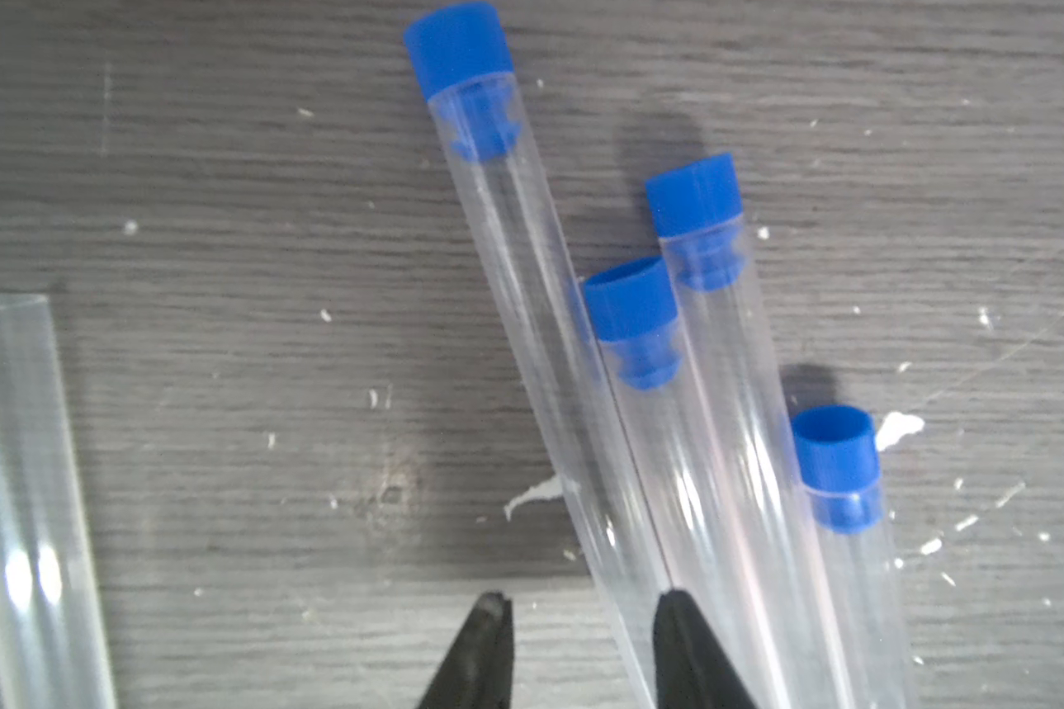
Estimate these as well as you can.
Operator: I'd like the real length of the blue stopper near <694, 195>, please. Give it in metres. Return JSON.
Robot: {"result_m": 0.014}
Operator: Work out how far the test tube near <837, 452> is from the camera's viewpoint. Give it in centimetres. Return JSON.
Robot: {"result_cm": 10.2}
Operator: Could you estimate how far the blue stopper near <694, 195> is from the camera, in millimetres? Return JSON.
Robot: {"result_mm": 90}
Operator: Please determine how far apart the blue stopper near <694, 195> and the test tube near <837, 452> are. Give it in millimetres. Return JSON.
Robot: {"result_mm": 52}
